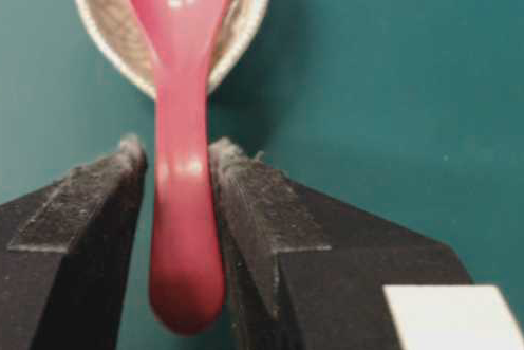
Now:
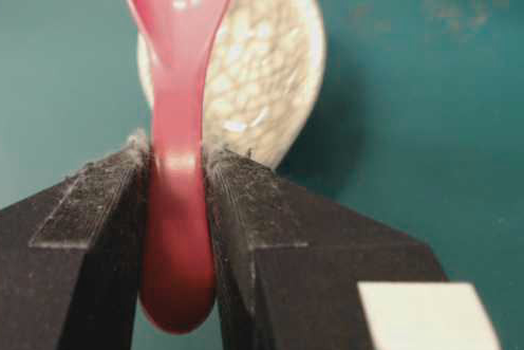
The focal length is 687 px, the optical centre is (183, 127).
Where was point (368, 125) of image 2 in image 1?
[310, 58]
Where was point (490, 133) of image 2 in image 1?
[433, 73]
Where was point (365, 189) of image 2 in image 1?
[304, 122]
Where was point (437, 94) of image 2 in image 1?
[382, 32]
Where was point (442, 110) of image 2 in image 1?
[386, 48]
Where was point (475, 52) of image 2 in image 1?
out of view
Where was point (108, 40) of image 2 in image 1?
out of view
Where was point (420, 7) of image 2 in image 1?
out of view
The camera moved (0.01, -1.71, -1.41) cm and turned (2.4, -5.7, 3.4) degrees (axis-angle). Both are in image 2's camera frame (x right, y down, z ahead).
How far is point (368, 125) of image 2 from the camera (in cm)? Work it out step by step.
Match in image 1: (310, 58)
Lens distortion: small
Without the rotation = (310, 58) rotated by (-2.4, 5.7, -3.4) degrees = (378, 76)
Parallax in y = 76 − 125 = -49 px
Pixels from centre = 76 − 127 = -51 px
Depth = (focal length × move down − pixels from centre × move ahead) ÷ parallax = (687 × (-1.71) − (-51) × (-1.41)) ÷ (-49) = (-1174.77 − 71.91) ÷ (-49) = -1246.68 ÷ (-49) = 25.4 cm
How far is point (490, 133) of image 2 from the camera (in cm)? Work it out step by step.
Match in image 1: (433, 73)
Lens distortion: small
Without the rotation = (433, 73) rotated by (-2.4, 5.7, -3.4) degrees = (510, 83)
Parallax in y = 83 − 133 = -50 px
Pixels from centre = 83 − 127 = -44 px
Depth = (focal length × move down − pixels from centre × move ahead) ÷ parallax = (687 × (-1.71) − (-44) × (-1.41)) ÷ (-50) = (-1174.77 − 62.04) ÷ (-50) = -1236.81 ÷ (-50) = 24.7 cm
